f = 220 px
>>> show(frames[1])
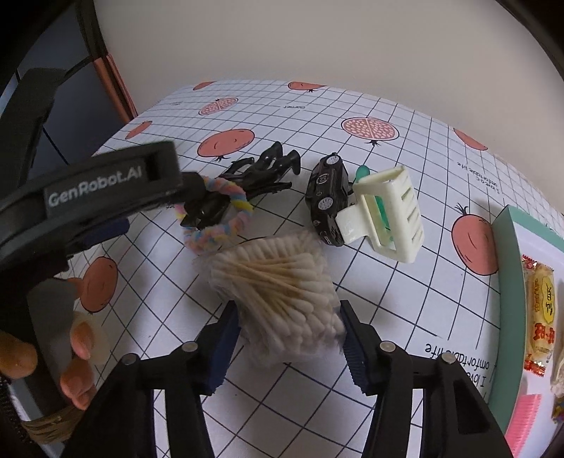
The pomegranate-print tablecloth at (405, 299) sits 122 millimeters from the camera.
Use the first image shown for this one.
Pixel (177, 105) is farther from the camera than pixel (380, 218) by 241 millimeters.
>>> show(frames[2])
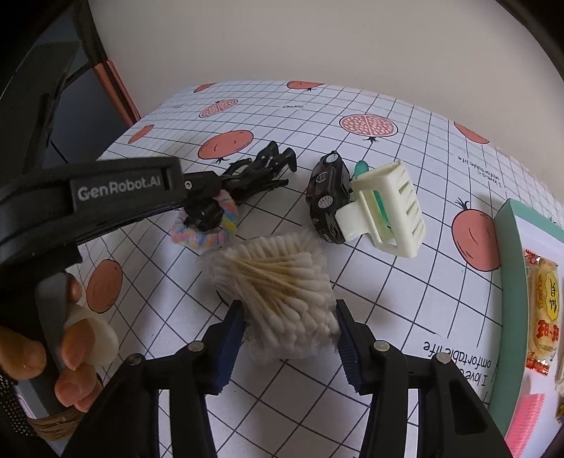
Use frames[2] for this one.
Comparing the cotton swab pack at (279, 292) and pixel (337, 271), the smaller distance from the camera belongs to the cotton swab pack at (279, 292).
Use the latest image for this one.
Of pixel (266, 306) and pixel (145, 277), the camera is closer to pixel (266, 306).
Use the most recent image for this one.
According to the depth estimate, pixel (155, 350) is 126 millimeters from the camera.
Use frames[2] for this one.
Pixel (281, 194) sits 177 millimeters from the camera.
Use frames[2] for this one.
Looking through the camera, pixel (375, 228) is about 118 millimeters away.
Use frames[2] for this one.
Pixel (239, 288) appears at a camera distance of 117 millimeters.
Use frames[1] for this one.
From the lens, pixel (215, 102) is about 315 millimeters away.
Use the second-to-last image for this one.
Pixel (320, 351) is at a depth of 103 millimeters.
